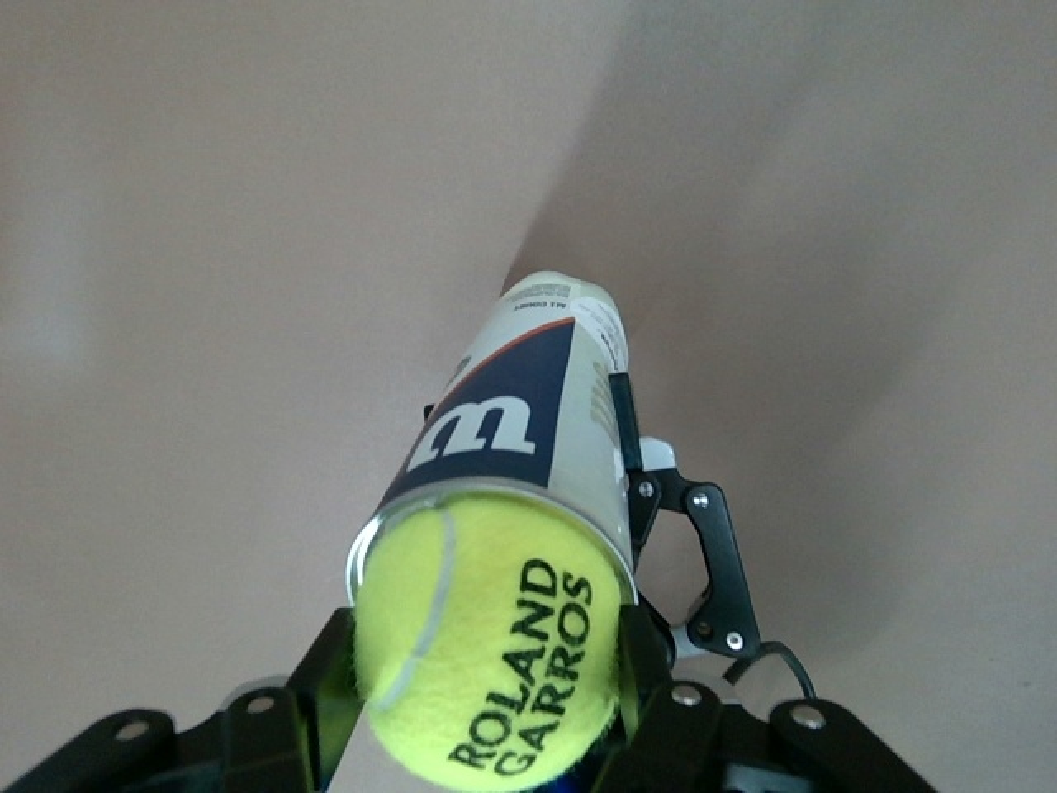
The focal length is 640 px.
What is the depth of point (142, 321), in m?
0.371
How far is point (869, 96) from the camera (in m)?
0.286
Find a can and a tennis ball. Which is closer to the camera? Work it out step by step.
Can: at (522, 420), depth ≈ 16.5 cm
Tennis ball: at (489, 595), depth ≈ 12.9 cm
Depths: 12.9 < 16.5
Answer: tennis ball
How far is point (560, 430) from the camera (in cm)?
16.6
